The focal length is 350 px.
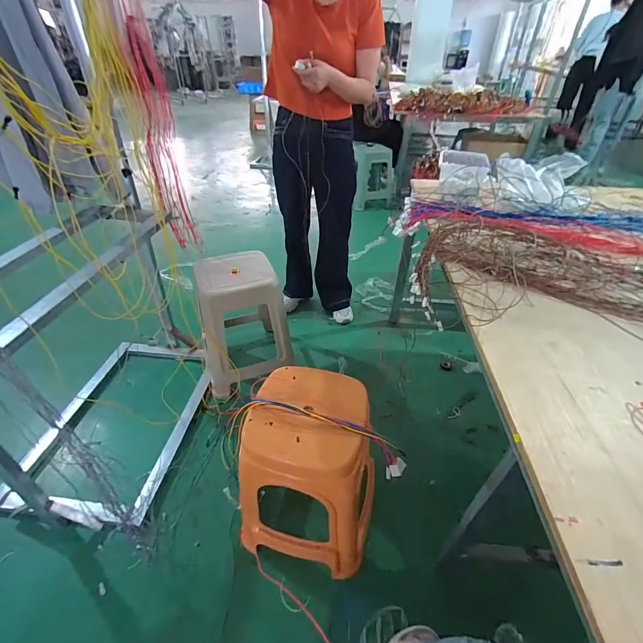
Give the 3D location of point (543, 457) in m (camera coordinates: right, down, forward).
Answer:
(0.295, 0.181, 0.466)

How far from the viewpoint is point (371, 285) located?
6.448 ft

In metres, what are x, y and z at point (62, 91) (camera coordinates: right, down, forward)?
(-0.787, -0.701, 1.068)

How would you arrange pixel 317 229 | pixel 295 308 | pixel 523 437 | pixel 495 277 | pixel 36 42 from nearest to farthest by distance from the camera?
pixel 523 437, pixel 495 277, pixel 36 42, pixel 317 229, pixel 295 308

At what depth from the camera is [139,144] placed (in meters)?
1.09

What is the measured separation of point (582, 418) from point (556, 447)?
7.9 centimetres

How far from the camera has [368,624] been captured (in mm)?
842

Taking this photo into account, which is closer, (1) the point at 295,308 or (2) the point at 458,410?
(2) the point at 458,410

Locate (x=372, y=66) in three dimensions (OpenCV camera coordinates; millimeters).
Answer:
(174, -875, 1203)

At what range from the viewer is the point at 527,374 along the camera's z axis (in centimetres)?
57.7

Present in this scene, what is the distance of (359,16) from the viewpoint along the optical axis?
3.568ft

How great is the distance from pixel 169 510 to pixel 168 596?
0.722 ft

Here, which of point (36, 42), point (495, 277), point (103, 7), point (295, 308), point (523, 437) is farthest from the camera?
point (295, 308)

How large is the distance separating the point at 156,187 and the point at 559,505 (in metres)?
1.33

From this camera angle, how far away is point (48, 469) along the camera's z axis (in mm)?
1107

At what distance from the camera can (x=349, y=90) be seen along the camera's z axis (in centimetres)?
117.8

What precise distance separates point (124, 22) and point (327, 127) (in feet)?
2.10

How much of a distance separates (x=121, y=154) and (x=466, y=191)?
1.12m

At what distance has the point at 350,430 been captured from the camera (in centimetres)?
76.2

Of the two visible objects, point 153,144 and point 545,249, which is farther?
point 153,144

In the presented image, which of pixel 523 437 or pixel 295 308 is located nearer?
pixel 523 437

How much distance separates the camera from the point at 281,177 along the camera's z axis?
1479 millimetres

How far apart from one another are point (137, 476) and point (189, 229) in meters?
0.94
